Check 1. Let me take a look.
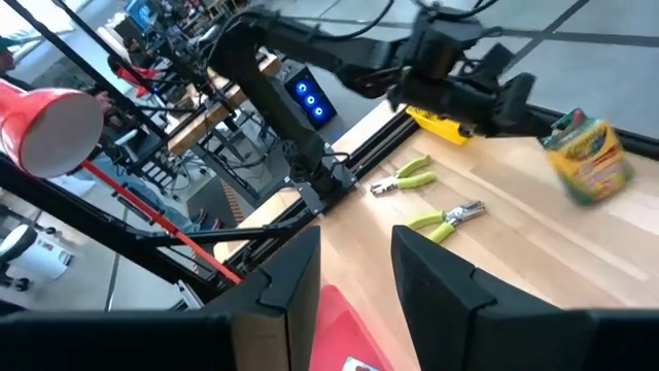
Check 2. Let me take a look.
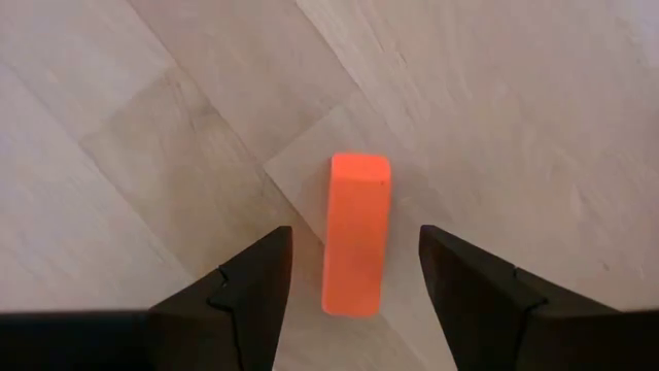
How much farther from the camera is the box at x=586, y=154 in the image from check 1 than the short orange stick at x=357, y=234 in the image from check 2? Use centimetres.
31.5
